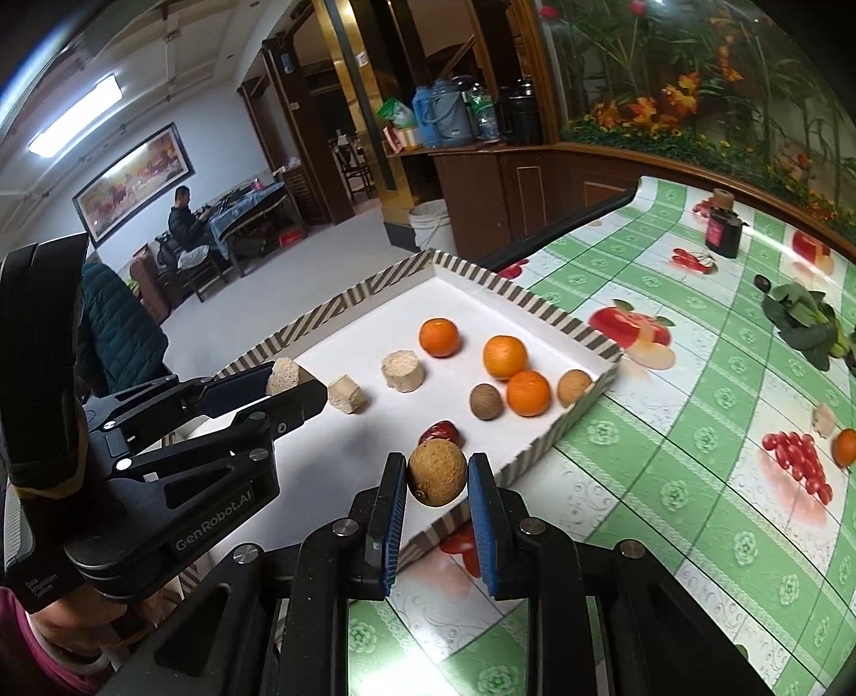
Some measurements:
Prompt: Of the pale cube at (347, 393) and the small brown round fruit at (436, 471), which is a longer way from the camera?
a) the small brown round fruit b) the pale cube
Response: b)

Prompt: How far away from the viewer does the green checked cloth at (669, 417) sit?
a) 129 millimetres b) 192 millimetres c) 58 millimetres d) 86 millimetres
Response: b)

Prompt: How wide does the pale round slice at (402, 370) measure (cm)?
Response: 3.0 centimetres.

